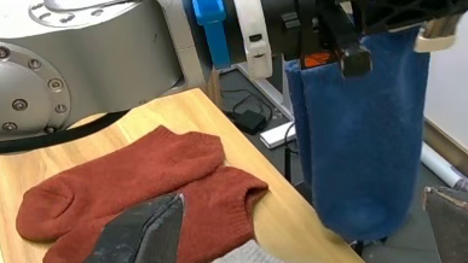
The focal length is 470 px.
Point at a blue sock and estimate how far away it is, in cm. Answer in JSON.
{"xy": [362, 132], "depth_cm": 29.8}
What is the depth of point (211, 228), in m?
0.380
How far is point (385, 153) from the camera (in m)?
0.307
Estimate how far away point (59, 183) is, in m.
0.418
